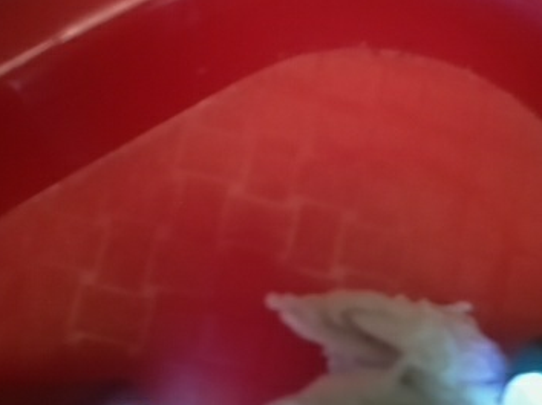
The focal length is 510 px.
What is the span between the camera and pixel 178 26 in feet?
0.212

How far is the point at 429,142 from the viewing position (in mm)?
75

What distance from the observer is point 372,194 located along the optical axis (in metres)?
0.073

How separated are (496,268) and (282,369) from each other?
35 mm

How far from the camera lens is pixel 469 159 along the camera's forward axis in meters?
0.075

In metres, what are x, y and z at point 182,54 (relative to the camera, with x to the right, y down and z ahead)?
(-0.011, -0.019, 0.068)

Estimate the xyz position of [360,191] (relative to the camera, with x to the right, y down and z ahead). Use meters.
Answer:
(0.013, -0.002, 0.073)

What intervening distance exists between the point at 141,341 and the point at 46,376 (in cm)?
1.3

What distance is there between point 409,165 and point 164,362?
1.75 inches

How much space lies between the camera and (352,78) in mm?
76

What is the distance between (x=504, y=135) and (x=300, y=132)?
32mm

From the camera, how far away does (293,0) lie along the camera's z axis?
0.227ft

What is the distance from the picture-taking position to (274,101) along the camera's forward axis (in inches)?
2.93

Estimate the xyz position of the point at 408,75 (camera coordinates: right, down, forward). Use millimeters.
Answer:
(21, -20, 76)

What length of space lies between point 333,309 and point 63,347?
3.6 cm

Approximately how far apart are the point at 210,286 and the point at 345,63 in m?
0.038

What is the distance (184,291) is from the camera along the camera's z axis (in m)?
0.070

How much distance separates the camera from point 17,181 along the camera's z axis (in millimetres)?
68
